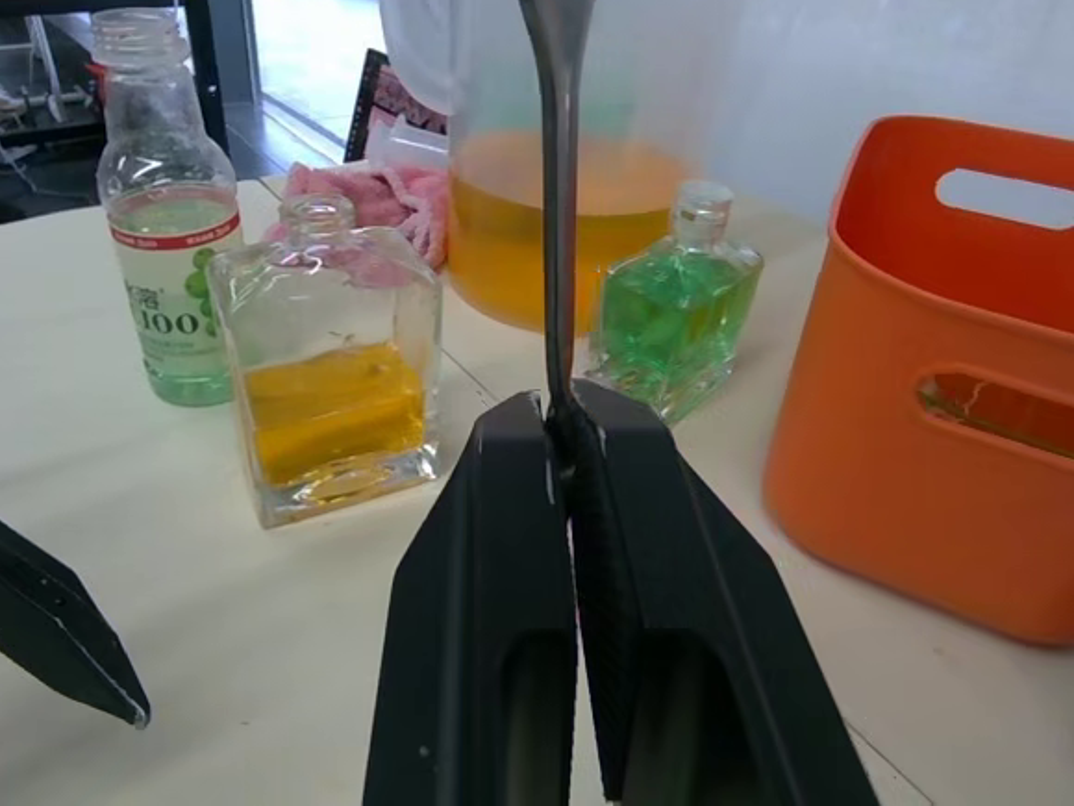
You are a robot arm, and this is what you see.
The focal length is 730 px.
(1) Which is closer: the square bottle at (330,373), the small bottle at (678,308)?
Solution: square bottle
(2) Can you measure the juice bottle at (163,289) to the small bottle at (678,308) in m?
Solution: 0.267
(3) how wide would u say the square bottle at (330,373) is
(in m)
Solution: 0.090
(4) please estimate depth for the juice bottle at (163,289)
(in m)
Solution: 0.370
